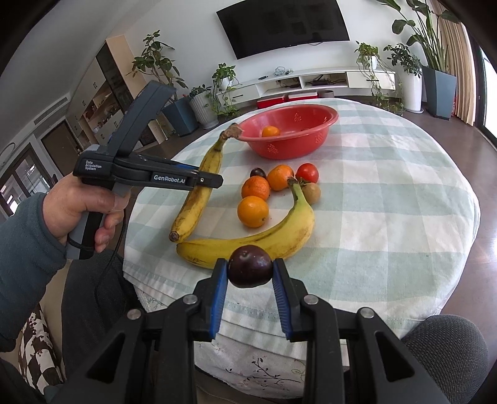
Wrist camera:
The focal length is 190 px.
Input: Give the 3D coordinates of the tangerine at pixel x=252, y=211 relative to the camera origin, in cm, with the axis convention x right, y down, z forward.
Output: (0.4, -0.5, 21.0)
